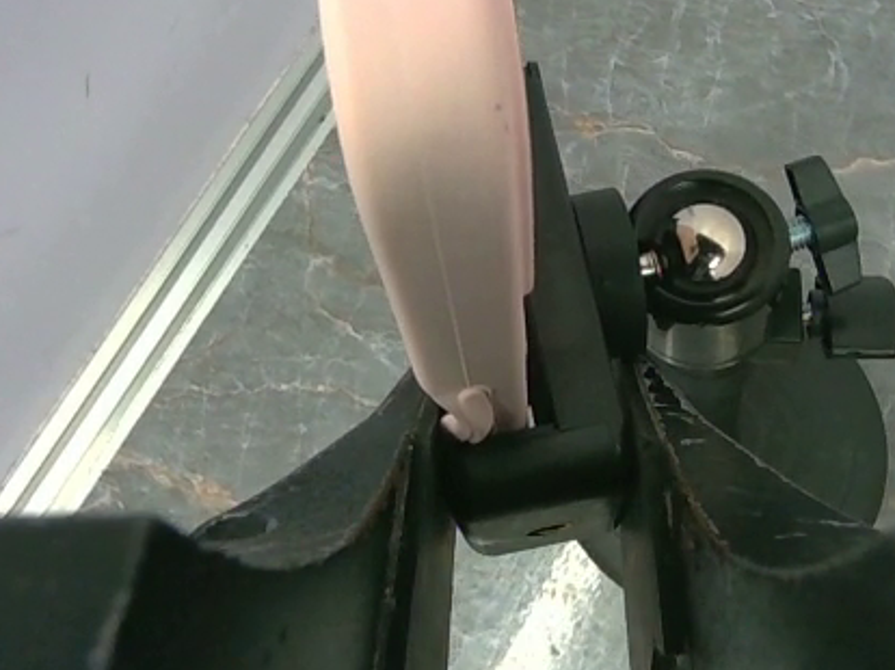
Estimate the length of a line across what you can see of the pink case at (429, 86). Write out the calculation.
Actual size ≈ 1.9 cm
Opposite edges: (333, 97), (523, 76)
Size in the image = √((523 − 333)² + (97 − 76)²) = 191 px
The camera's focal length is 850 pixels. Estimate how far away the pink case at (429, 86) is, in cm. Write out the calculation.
Distance = focal length × actual size ÷ size in the image = 850 × 1.9 ÷ 191 = 8.5 cm
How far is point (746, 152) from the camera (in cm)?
32.9
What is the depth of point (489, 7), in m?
0.083
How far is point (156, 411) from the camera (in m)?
0.347
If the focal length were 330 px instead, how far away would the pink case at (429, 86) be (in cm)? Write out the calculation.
Distance = focal length × actual size ÷ size in the image = 330 × 1.9 ÷ 191 = 3.3 cm
